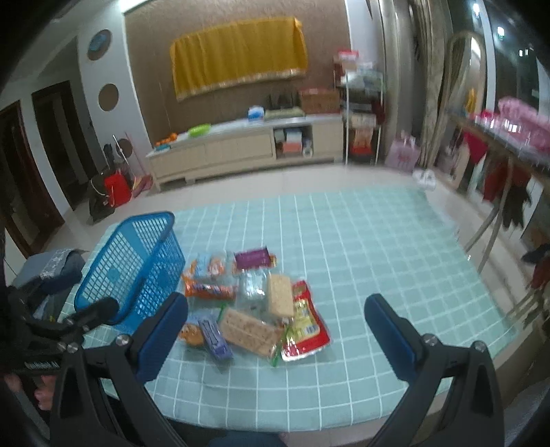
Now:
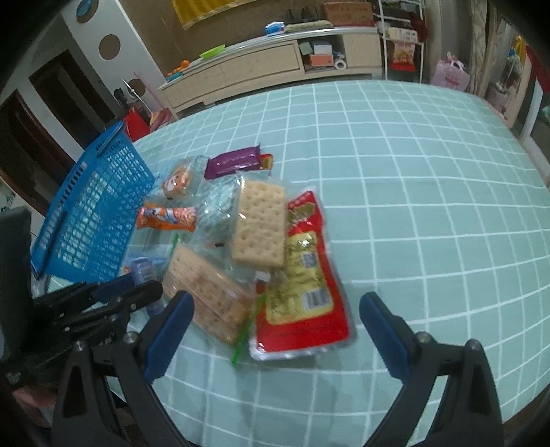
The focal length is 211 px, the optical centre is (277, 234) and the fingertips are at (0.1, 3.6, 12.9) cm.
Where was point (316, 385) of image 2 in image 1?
[317, 371]
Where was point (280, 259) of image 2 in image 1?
[292, 312]
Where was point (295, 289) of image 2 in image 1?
[300, 326]
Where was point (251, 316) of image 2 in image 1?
[281, 340]
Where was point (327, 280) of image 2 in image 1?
[315, 320]
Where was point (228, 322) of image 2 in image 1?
[269, 343]
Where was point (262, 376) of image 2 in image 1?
[288, 372]
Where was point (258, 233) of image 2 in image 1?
[281, 301]
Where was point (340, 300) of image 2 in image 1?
[323, 328]
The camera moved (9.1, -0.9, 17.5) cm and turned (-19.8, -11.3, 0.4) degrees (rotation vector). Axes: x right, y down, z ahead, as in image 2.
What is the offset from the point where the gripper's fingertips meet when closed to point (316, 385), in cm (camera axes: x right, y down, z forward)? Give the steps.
In image 1: (317, 371)
Lens distortion: too large to triangulate
Depth ≈ 13.0 cm
Right of the camera ≈ 3.0 cm
Down from the camera ≈ 11.7 cm
Offset = (right, down, depth) - fingertips = (3.0, 11.7, 13.0) - (0.1, 3.6, 12.9) = (2.9, 8.1, 0.1) cm
Would the fingertips close on that exact spot? no
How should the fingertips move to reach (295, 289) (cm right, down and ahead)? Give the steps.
In image 1: (300, 326)
Lens distortion: small
With the camera's turn undone = (300, 326) rotated by (19.8, 11.3, -0.4) degrees = (341, 249)
Disparity in x = 341 - 295 = 46 px
Pixels from centre = 341 - 277 = 64 px
Depth = (focal length × move right - pixels from centre × move ahead) / disparity = (211 × 9.1 - 64 × 17.5) / 46 = (1920.1 - 1120) / 46 = 800.1 / 46 = 17.4 cm
Right of the camera = (x - centre x) × depth / focal length = (295 - 277) × 17.4 / 211 = 1.5 cm
Down from the camera = (y - centre y) × depth / focal length = (289 - 234) × 17.4 / 211 = 4.5 cm
Offset = (right, down, depth) - fingertips = (1.5, 4.5, 17.4) - (0.1, 3.6, 12.9) = (1.4, 0.9, 4.5) cm
Would the fingertips close on that exact spot? no
